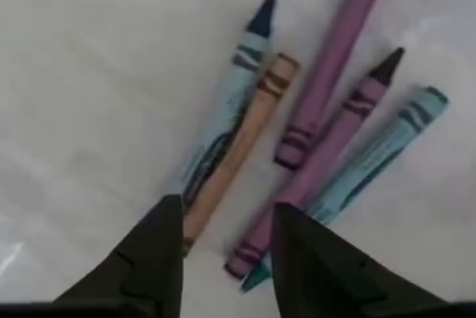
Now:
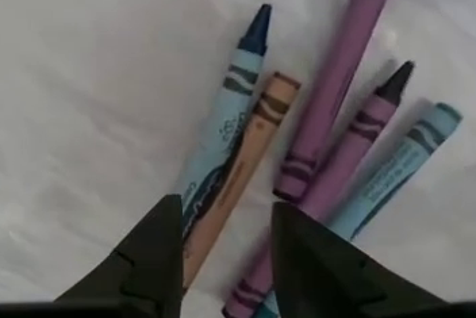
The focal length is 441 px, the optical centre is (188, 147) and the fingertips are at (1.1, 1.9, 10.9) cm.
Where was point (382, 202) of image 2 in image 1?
[372, 173]
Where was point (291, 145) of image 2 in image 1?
[291, 118]
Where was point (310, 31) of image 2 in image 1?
[311, 18]
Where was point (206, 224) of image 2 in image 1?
[212, 185]
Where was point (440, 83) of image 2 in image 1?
[429, 68]
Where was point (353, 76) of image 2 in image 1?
[348, 58]
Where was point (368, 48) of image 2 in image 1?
[362, 34]
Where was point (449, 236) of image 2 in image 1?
[440, 210]
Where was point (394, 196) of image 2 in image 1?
[384, 169]
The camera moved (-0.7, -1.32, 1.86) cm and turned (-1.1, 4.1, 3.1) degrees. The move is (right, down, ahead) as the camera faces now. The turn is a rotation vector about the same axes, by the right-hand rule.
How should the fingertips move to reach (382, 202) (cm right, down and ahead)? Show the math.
In image 1: (372, 173)
Lens distortion: small
With the camera's turn undone = (372, 173) rotated by (1.1, -4.1, -3.1) degrees = (337, 155)
Shift in y = 155 - 202 = -47 px
Pixels from centre = 155 - 147 = 8 px
Depth = (focal length × move down - pixels from centre × move ahead) / shift = (441 × (-1.32) - 8 × 1.86) / (-47) = (-582.12 - 14.88) / (-47) = -597 / (-47) = 12.7 cm
Right of the camera = (x - centre x) × depth / focal length = (382 - 188) × 12.7 / 441 = 5.6 cm
Down from the camera = (y - centre y) × depth / focal length = (202 - 147) × 12.7 / 441 = 1.6 cm
Offset = (right, down, depth) - fingertips = (5.6, 1.6, 12.7) - (1.1, 1.9, 10.9) = (4.5, -0.3, 1.8) cm
Would closing now pinch that exact spot? no
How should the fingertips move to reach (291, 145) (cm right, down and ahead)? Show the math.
In image 1: (291, 118)
Lens distortion: small
With the camera's turn undone = (291, 118) rotated by (1.1, -4.1, -3.1) degrees = (256, 105)
Shift in y = 105 - 145 = -40 px
Pixels from centre = 105 - 147 = -42 px
Depth = (focal length × move down - pixels from centre × move ahead) / shift = (441 × (-1.32) - (-42) × 1.86) / (-40) = (-582.12 - (-78.12)) / (-40) = -504 / (-40) = 12.6 cm
Right of the camera = (x - centre x) × depth / focal length = (291 - 188) × 12.6 / 441 = 2.9 cm
Down from the camera = (y - centre y) × depth / focal length = (145 - 147) × 12.6 / 441 = -0.1 cm
Offset = (right, down, depth) - fingertips = (2.9, -0.1, 12.6) - (1.1, 1.9, 10.9) = (1.8, -2.0, 1.7) cm
Would closing now pinch that exact spot? no
